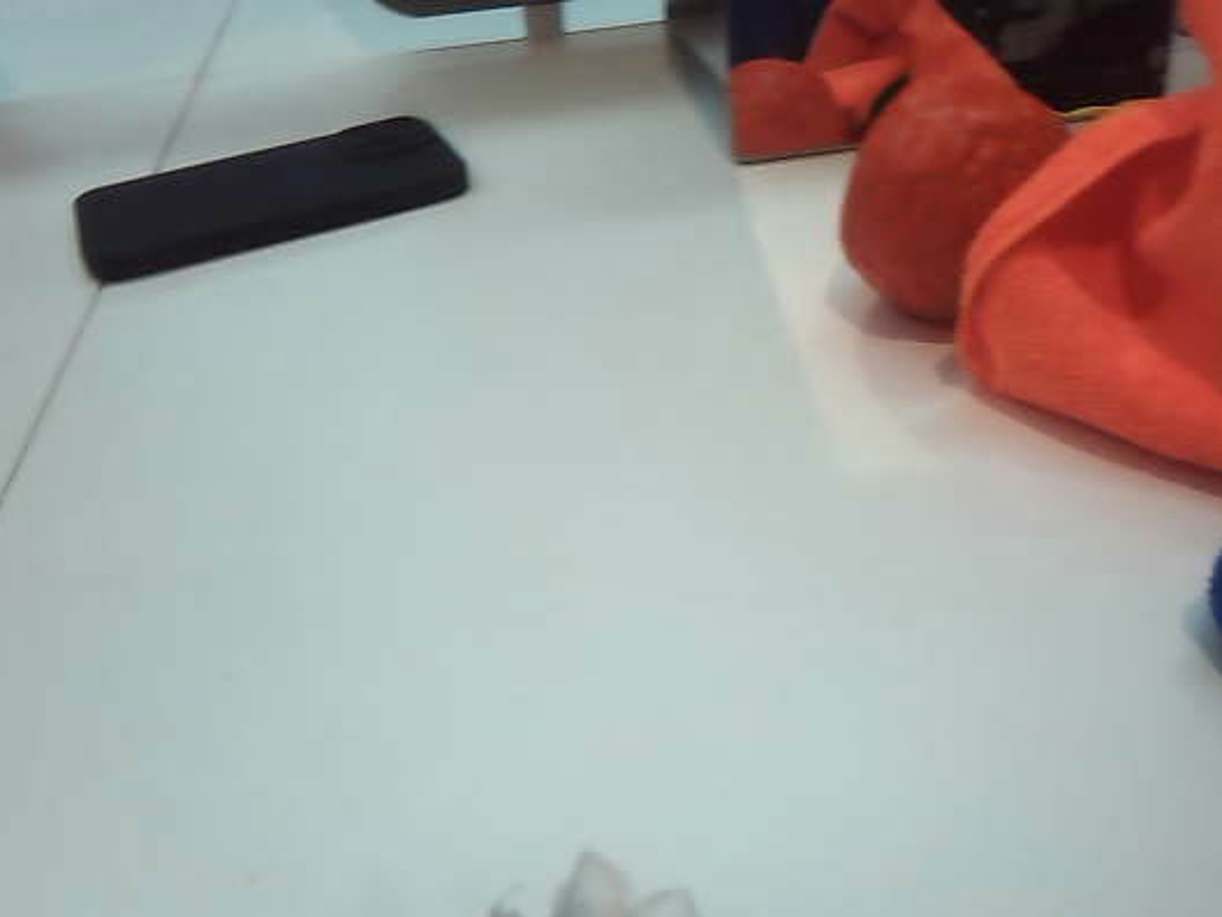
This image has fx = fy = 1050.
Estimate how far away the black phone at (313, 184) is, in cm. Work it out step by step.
Actual size ~ 16.1 cm
Edge pixels: (79, 241), (455, 151)
Apparent size = sqrt((455 - 79)**2 + (241 - 151)**2) = 387 px
Distance = focal length * actual size / apparent size = 1050 * 16.1 / 387 = 43.7 cm
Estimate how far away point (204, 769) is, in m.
0.239
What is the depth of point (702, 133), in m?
0.493
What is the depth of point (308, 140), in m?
0.526
